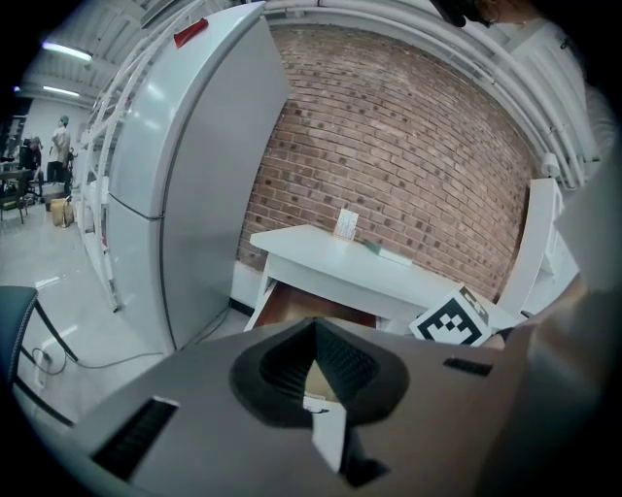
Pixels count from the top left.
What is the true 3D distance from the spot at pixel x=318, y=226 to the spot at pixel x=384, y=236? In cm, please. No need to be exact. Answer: 39
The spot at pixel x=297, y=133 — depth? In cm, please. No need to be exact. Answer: 73
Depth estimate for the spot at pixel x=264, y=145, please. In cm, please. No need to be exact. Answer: 68
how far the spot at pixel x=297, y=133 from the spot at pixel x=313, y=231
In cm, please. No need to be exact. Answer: 63
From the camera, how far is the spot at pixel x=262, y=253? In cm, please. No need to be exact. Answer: 90
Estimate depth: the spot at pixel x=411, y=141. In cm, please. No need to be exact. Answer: 66
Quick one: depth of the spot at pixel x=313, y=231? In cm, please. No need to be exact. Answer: 61
